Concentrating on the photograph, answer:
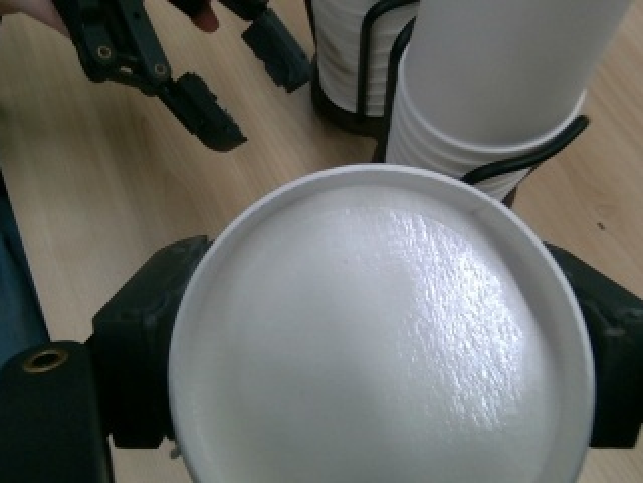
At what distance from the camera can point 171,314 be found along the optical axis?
0.256 ft

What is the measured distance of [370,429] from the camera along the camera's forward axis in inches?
3.07

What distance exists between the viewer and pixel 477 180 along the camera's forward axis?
0.211 metres

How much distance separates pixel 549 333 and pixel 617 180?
0.312m

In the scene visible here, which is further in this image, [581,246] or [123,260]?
[123,260]

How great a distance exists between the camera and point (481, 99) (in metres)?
0.181

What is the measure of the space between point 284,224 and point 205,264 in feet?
0.055

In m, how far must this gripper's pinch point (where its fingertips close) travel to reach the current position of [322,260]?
0.030

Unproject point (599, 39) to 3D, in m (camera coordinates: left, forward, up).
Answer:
(-0.099, 0.155, 0.072)

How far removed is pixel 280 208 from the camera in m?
0.085

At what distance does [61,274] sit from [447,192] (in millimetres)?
341

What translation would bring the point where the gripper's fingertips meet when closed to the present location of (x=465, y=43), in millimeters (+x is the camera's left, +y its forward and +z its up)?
(-46, 52, 81)

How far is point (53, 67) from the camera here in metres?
0.392

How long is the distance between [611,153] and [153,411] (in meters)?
0.371

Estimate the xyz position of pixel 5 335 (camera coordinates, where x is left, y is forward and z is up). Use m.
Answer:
(0.218, 0.299, -0.065)

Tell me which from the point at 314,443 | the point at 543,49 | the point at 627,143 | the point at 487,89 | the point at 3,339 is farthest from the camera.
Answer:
the point at 627,143

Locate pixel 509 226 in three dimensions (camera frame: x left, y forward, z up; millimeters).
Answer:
(-35, 82, 3)

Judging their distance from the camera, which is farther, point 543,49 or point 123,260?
point 123,260

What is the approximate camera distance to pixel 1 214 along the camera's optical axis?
39.1 cm

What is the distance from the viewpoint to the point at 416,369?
7.9 cm

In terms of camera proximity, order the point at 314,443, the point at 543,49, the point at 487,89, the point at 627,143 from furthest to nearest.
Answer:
the point at 627,143
the point at 487,89
the point at 543,49
the point at 314,443

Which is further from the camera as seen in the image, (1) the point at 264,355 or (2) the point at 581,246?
(2) the point at 581,246

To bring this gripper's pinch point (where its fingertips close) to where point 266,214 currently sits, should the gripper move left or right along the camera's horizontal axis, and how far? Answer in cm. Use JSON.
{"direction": "left", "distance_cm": 1.9}

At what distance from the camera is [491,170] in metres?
0.207

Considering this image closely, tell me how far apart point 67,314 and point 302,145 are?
8.73 inches

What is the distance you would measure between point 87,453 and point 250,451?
0.032m

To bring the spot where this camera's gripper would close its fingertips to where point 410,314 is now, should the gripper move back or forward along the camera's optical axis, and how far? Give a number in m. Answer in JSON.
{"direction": "back", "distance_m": 0.031}
